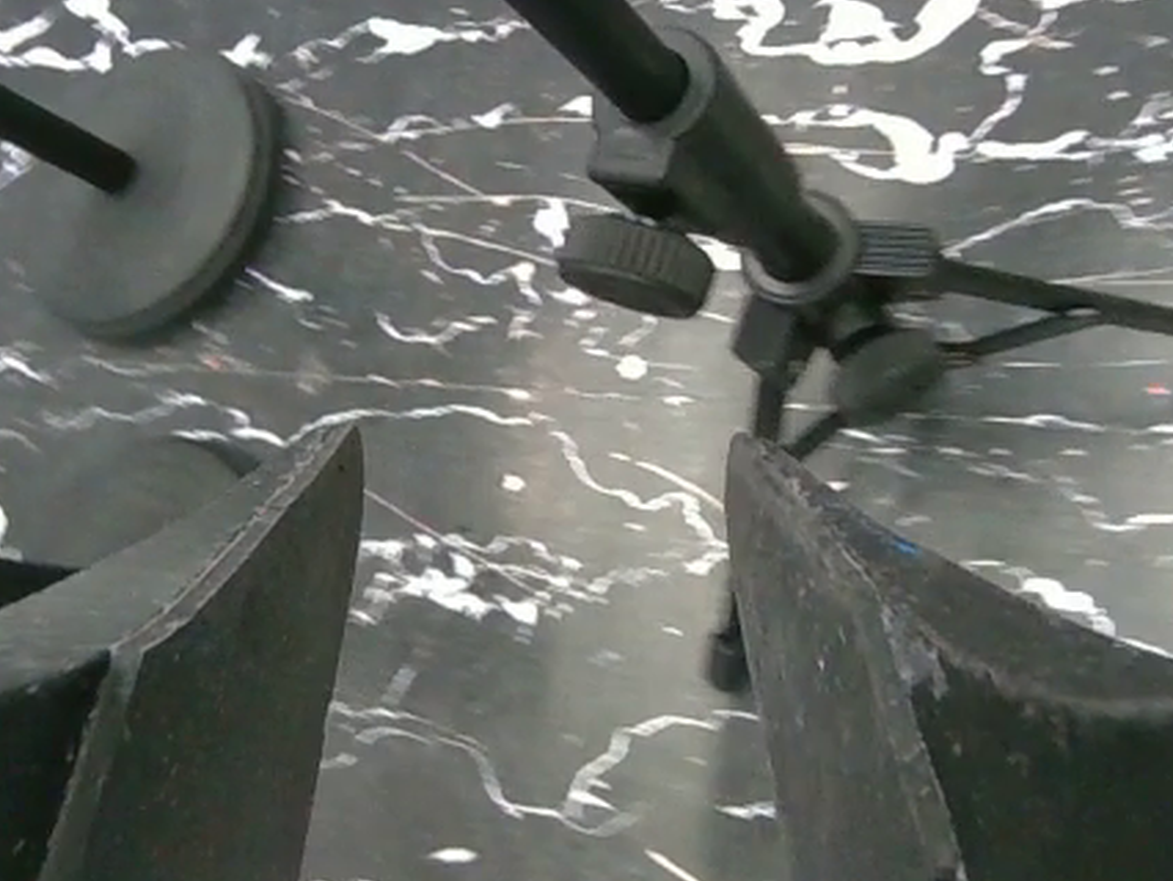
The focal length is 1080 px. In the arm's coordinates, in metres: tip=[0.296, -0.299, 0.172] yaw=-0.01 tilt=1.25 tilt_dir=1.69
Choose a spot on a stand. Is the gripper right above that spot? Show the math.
Stand: at (163, 199)
Where the gripper would land: (760, 586)
Offset right in the picture ~ -0.197 m
Offset up in the picture ~ 0.137 m
Picture right, in the arm's axes = (cos(yaw), sin(yaw)) = (cos(-0.01), sin(-0.01)) = (1.000, -0.010)
Picture up, in the arm's axes = (-sin(yaw), cos(yaw)) = (0.010, 1.000)
Move = offset right * picture right + offset up * picture up = -0.197 * (1.000, -0.010) + 0.137 * (0.010, 1.000) = (-0.196, 0.139) m
New position = tip + move = (0.296, -0.299) + (-0.196, 0.139) = (0.100, -0.160) m
Length of the move = sqrt((-0.196)**2 + 0.139**2) = 0.240 m
Lined up (within 0.02 m)? 0.240 >= 0.02, so no
